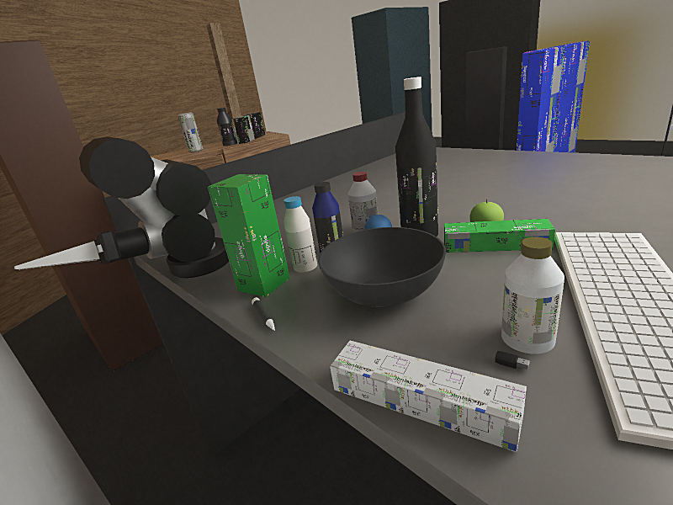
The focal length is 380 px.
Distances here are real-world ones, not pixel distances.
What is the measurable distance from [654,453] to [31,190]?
1.757 metres

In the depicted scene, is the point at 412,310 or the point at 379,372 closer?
the point at 379,372

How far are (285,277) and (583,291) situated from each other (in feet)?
1.520

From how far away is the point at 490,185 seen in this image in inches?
40.06

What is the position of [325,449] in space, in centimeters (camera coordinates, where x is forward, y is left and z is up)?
(120.1, 3.3, -62.3)

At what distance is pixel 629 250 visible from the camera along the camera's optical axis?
596 millimetres

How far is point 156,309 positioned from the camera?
0.998 m

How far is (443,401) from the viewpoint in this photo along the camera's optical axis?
14.27 inches

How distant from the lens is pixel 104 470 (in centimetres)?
124.4

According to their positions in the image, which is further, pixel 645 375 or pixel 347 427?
pixel 347 427

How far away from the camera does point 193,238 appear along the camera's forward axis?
74.1cm

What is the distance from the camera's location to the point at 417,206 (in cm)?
73.5

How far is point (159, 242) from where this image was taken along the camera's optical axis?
0.716m

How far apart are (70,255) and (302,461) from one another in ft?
2.958

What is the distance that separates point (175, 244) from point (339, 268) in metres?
0.322

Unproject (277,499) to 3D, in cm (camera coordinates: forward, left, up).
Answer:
(108.1, 16.8, -70.1)

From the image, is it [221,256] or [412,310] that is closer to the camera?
[412,310]

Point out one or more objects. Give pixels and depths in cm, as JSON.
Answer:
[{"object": "bottle", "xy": [362, 201], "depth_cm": 79.4}, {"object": "box", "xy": [432, 392], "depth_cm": 37.2}, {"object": "marker", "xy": [263, 313], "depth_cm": 58.5}, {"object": "plug", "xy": [511, 360], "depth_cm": 43.1}]
